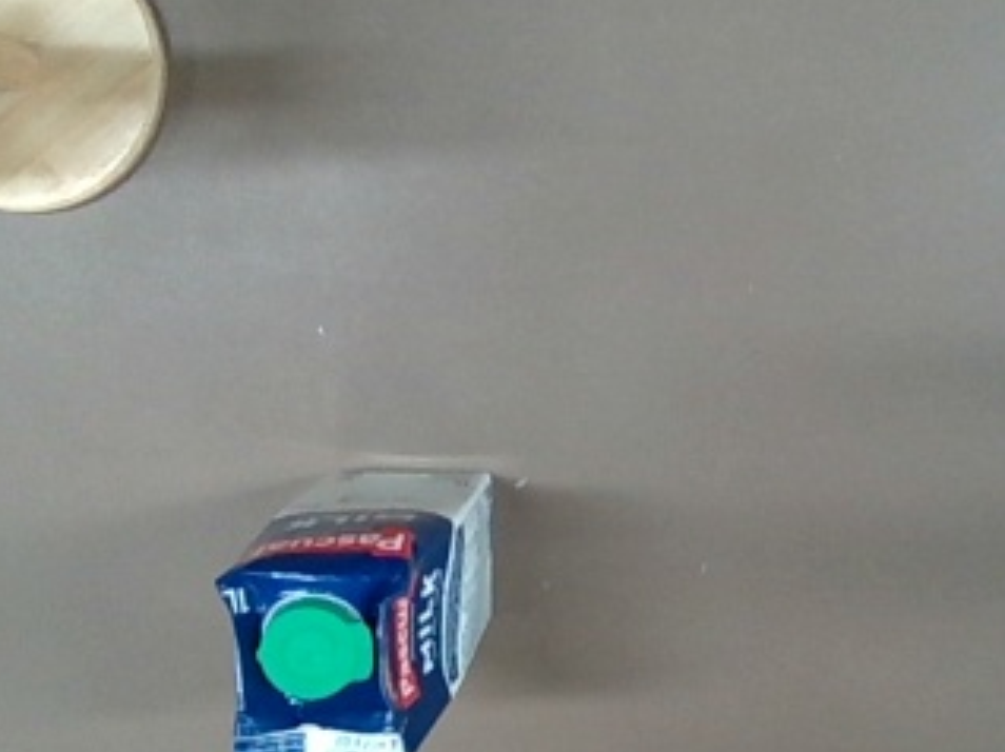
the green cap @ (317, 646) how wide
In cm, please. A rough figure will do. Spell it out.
Four centimetres.

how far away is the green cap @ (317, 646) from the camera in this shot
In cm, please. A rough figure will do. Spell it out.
Thirty-eight centimetres.

